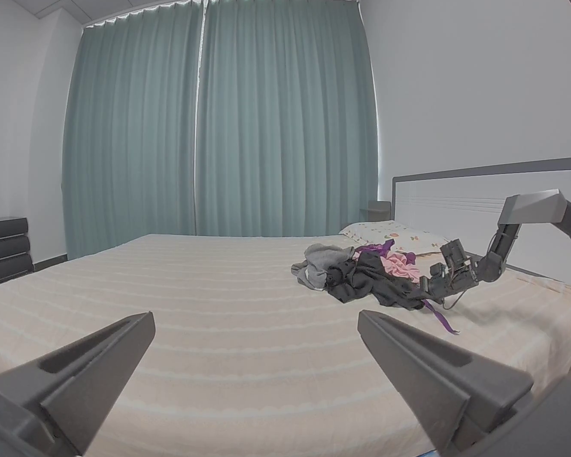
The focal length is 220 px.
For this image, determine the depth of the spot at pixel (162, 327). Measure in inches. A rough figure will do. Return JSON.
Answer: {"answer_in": 18}
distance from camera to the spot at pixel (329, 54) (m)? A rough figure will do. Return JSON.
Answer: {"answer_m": 1.79}
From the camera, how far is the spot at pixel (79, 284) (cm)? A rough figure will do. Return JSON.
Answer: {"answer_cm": 57}
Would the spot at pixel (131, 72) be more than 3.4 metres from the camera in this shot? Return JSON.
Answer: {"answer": false}
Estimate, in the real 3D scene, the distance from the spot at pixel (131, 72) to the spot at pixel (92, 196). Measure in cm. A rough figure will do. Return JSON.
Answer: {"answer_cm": 138}
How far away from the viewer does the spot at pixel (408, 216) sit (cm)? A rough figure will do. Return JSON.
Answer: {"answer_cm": 154}
